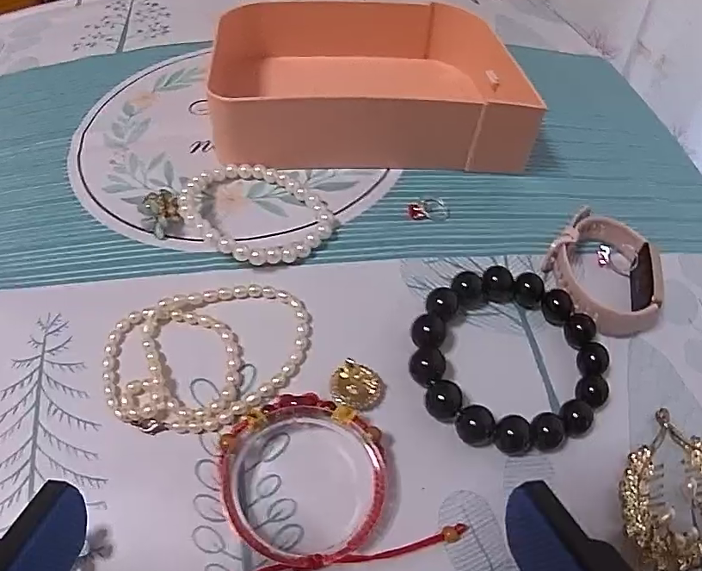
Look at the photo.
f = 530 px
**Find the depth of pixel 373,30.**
34.5 cm

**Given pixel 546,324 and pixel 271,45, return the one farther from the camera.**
pixel 271,45

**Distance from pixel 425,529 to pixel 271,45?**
31.8 cm

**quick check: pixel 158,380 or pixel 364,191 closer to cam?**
pixel 158,380

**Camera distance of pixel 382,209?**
26.9 cm

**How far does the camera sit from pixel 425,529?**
17.6 cm

